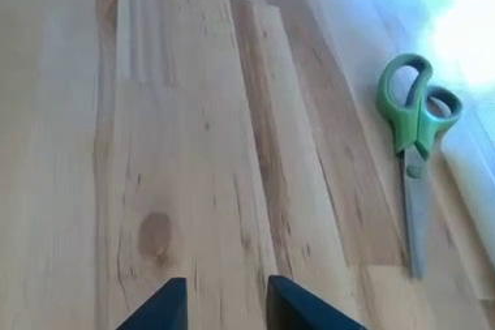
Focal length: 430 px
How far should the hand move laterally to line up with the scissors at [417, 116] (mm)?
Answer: right 158
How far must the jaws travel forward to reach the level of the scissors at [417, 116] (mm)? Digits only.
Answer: 220
